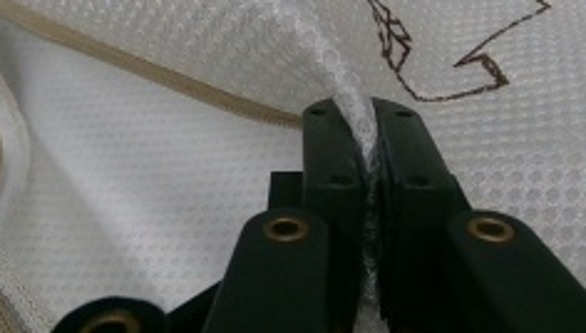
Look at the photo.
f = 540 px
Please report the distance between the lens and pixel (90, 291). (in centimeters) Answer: Looks like 14.2 centimeters.
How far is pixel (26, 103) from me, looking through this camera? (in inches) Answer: It's roughly 7.2 inches from the lens.
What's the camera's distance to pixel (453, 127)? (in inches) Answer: That's 5.9 inches.
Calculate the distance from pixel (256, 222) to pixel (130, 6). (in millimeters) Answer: Just about 92 millimeters.
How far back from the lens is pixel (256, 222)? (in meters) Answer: The camera is 0.074 meters from pixel (256, 222).
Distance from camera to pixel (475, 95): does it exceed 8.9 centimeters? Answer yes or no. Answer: yes
